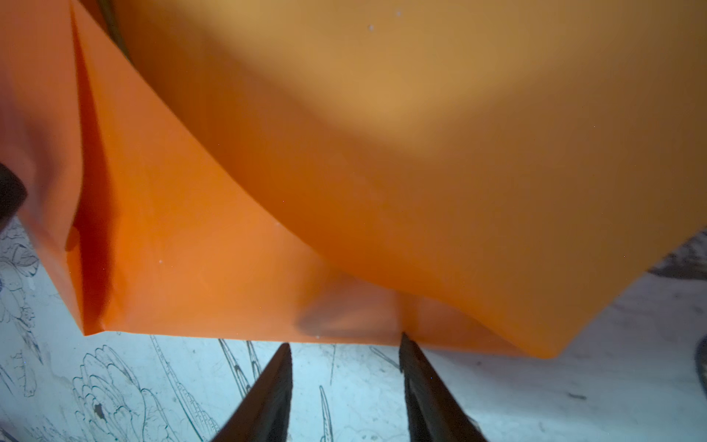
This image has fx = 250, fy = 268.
1. Find the distance between pixel column 484, row 32 and the camera. Measure in inches. Leave out the unit.
2.9
2. Find the distance between pixel column 562, row 41 and the camera. Measure in inches. Leave out the unit.
2.8
3. Find the distance between pixel column 489, row 309 and the camera. Measure in inches. Leave out the unit.
3.6
4. Find the distance between pixel column 268, row 386 and the camera. Measure in inches. Leave out the unit.
2.8
5. Find the distance between pixel column 139, row 214 and the camera. Measure in inches. Leave out the unit.
4.9
6. Find the distance between pixel column 92, row 369 and the camera. Measure in inches. Leave out the unit.
7.8
7. What's the depth to pixel column 510, row 379? Measure in inches. Leave out the unit.
3.7
